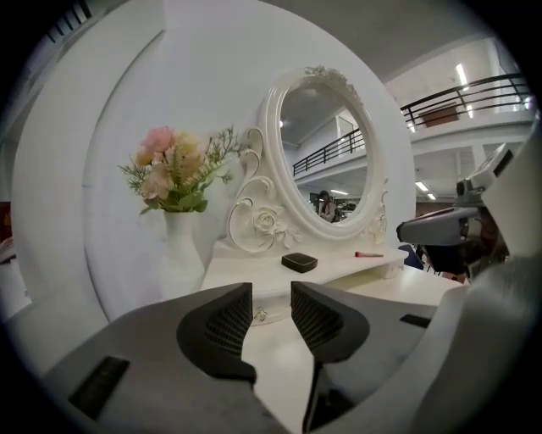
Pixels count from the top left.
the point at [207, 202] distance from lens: 26 centimetres.
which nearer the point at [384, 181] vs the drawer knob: The drawer knob.
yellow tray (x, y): Not in this picture.
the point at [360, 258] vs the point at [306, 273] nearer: The point at [306, 273].
